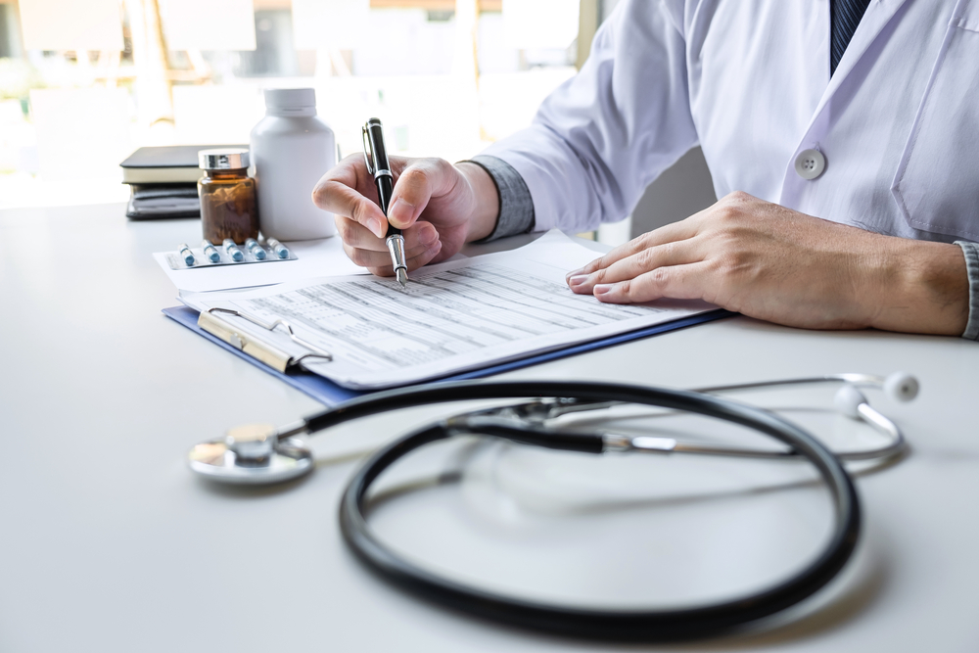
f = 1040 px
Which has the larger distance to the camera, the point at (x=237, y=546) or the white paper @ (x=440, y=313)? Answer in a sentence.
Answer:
The white paper @ (x=440, y=313) is further away.
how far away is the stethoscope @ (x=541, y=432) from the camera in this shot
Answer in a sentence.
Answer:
It's about 42.3 centimetres away.
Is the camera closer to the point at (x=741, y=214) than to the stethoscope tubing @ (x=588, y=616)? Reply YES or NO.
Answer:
NO.
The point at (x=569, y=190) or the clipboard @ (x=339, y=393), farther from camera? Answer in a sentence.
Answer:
The point at (x=569, y=190), it's more distant.
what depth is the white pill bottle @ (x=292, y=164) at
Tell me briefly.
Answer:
About 87.5 centimetres from the camera.
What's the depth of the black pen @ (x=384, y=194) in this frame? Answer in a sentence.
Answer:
It's roughly 75.7 centimetres from the lens.
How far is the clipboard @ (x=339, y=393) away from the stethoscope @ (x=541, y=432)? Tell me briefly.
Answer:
Straight line: 14.0 centimetres.
